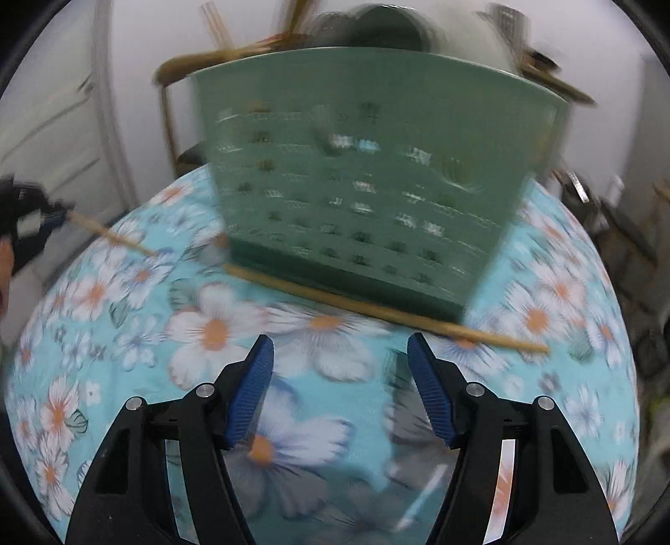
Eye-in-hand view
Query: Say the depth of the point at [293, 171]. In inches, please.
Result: approx. 4.3 in
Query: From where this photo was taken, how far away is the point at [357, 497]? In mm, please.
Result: approx. 82 mm
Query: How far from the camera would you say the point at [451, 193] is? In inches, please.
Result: approx. 3.5 in
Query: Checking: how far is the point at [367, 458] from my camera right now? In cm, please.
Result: approx. 9.6 cm
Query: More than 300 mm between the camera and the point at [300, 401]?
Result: nope
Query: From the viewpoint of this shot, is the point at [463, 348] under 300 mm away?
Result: yep
